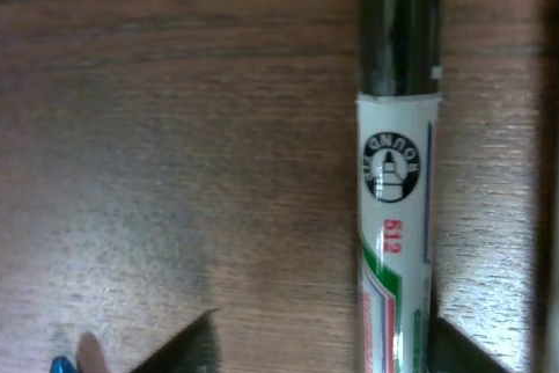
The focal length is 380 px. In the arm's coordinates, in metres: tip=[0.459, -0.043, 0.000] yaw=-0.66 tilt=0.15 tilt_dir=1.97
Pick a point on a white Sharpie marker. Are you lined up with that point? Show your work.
White Sharpie marker: pixel (399, 12)
Where the gripper would land: (327, 309)
Gap right in the image ≈ 0.013 m
Gap up in the image ≈ 0.073 m
Image right, in the arm's axes = (cos(yaw), sin(yaw)) = (cos(-0.66), sin(-0.66)) = (0.790, -0.613)
Image up, in the arm's axes = (-sin(yaw), cos(yaw)) = (0.613, 0.790)
Move = gap right · image right + gap up · image up = 0.013 · (0.790, -0.613) + 0.073 · (0.613, 0.790) = (0.055, 0.050) m
Target = tip + move = (0.459, -0.043) + (0.055, 0.050) = (0.514, 0.007) m
Distance to move = √(0.055² + 0.050²) = 0.074 m
Lined up (within 0.02 m)? 0.074 ≥ 0.02, so no
